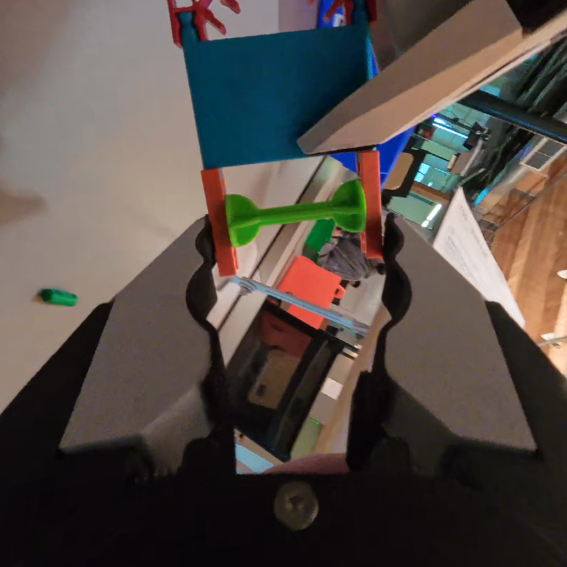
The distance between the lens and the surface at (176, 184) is 0.21 metres.
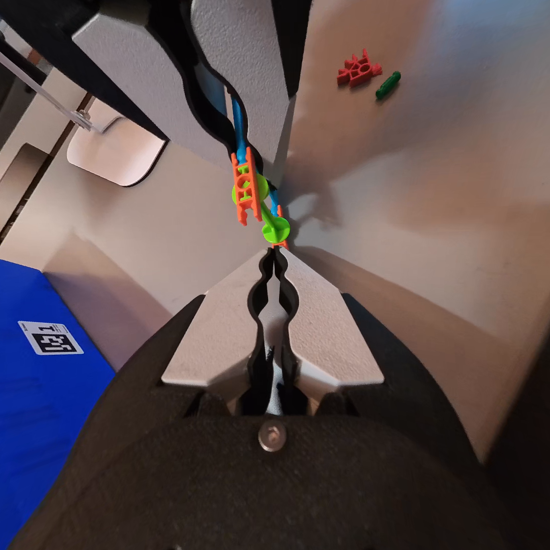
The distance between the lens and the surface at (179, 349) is 0.07 metres.
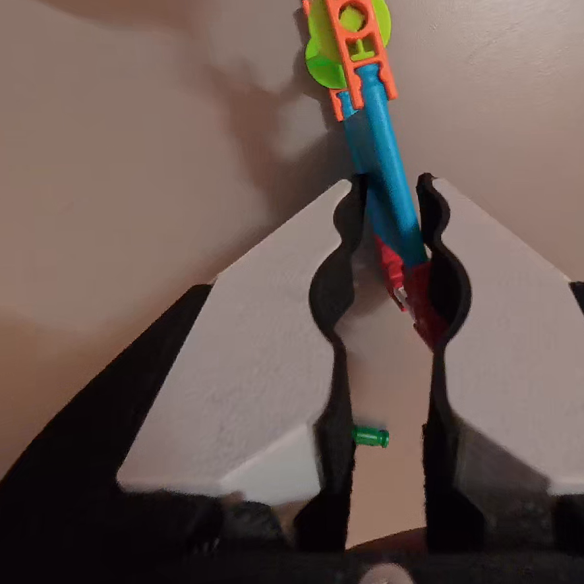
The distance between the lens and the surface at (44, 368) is 0.20 metres.
